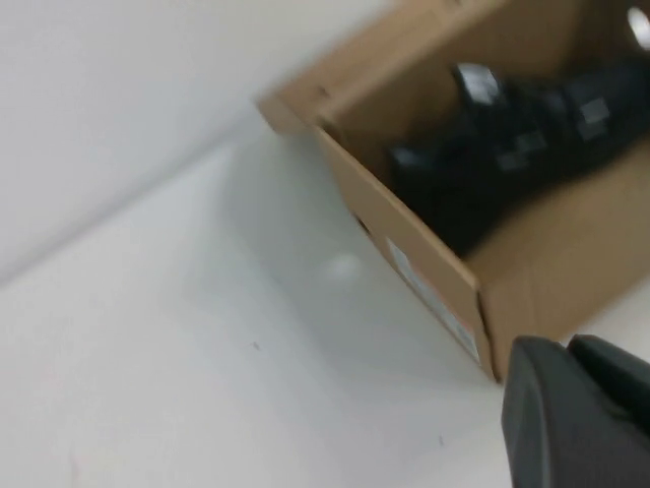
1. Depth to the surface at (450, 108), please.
roughly 22 inches
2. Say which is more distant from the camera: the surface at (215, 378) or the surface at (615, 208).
the surface at (215, 378)
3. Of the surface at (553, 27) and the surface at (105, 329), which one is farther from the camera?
the surface at (105, 329)
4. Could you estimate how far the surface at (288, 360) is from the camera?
roughly 22 inches
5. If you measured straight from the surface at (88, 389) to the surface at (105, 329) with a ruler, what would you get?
roughly 3 inches
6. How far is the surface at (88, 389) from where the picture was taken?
roughly 24 inches
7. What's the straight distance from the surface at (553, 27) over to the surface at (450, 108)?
roughly 4 inches
